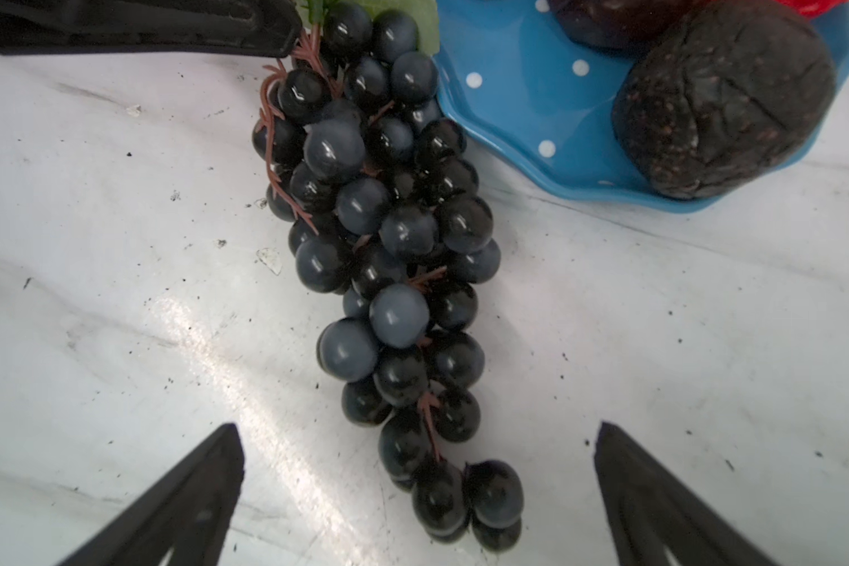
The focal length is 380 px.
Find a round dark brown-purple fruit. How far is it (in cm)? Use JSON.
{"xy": [725, 98], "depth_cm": 11.2}
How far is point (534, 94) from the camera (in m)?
0.169
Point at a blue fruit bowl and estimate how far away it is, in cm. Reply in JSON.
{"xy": [529, 89], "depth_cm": 16.9}
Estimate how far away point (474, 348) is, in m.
0.128
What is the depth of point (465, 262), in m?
0.133
